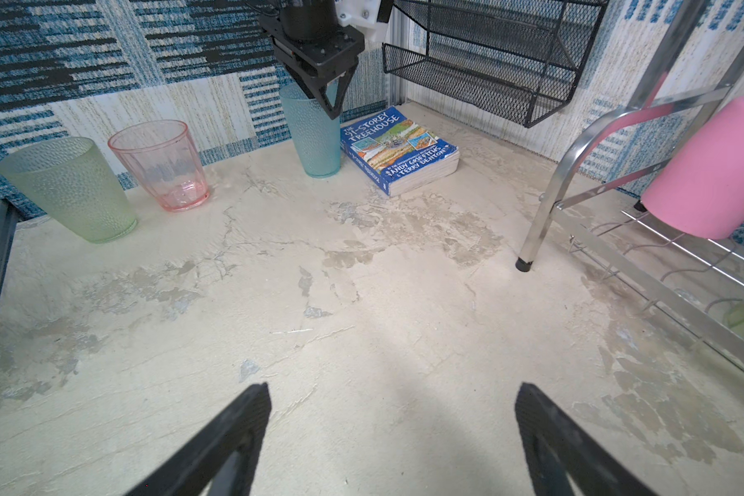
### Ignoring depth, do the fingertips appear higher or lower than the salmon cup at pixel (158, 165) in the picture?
lower

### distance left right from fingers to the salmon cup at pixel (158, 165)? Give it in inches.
10.9in to the left

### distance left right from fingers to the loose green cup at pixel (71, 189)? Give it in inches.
13.1in to the left

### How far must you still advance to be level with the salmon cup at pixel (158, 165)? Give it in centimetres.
about 28.2cm

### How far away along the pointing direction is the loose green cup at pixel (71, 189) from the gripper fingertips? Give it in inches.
about 9.0in

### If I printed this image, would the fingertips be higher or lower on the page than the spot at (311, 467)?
higher

